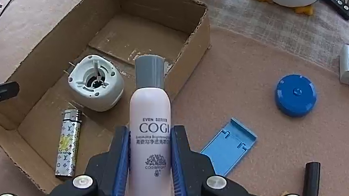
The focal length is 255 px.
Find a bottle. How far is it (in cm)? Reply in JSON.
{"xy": [150, 140], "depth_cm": 11.8}
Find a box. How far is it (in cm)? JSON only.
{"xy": [189, 45], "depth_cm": 25.5}
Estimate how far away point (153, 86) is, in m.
0.134
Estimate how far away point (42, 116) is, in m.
0.308
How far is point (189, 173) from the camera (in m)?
0.084
